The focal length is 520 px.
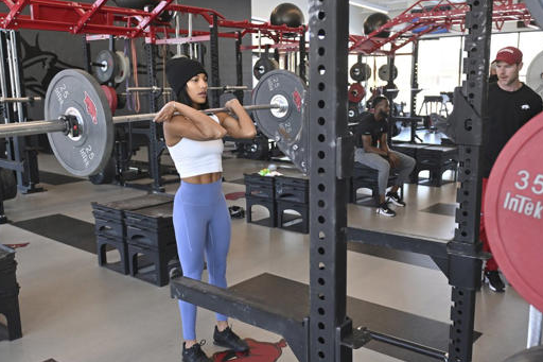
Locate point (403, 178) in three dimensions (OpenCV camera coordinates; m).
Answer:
(1.34, -0.02, 5.23)

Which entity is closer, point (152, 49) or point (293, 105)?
point (293, 105)

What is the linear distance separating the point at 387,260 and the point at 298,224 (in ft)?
3.54

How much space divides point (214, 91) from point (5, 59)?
218 cm

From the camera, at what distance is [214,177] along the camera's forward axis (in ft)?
6.92

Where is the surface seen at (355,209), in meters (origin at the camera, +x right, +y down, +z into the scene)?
(0.84, 0.28, 5.14)

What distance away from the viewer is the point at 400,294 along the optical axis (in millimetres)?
3001

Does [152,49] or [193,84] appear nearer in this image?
[193,84]

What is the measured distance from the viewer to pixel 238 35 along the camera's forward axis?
801cm

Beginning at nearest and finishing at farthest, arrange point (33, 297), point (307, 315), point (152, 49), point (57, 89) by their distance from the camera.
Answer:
point (307, 315) < point (57, 89) < point (33, 297) < point (152, 49)

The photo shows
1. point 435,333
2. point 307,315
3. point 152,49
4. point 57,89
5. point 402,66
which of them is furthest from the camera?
point 402,66

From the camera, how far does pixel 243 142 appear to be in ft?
28.1

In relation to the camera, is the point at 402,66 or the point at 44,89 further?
the point at 402,66

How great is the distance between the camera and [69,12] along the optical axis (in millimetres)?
5544

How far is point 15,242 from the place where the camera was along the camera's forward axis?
4154 millimetres

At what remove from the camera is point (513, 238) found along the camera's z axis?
2.67 feet

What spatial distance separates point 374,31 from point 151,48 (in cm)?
403

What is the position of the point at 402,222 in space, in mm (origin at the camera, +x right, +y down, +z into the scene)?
(1166, 368, 4599)

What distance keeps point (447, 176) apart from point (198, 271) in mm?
5333

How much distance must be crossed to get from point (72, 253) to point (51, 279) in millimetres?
543

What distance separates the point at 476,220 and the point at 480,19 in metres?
0.67

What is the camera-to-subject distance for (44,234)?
4.39m

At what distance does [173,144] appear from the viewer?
2059 mm
